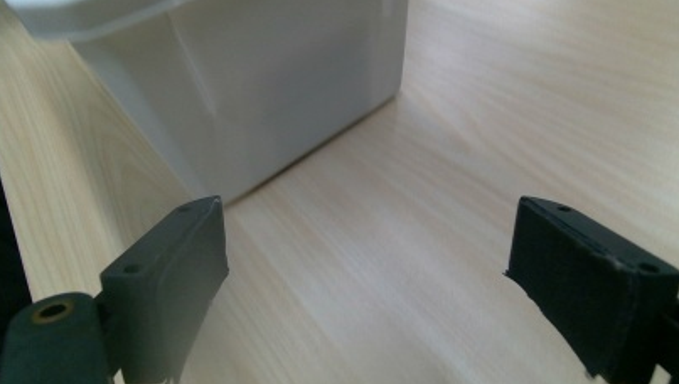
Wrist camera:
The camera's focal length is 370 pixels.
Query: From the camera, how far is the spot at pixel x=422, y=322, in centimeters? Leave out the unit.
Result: 16.6
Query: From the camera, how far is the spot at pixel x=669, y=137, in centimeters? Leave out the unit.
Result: 21.6
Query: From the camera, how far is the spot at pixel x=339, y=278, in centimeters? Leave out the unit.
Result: 18.2
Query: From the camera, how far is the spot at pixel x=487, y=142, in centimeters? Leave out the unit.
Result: 22.5
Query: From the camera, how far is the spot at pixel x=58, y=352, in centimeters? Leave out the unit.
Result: 5.1
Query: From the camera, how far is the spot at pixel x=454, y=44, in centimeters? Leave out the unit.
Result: 29.0
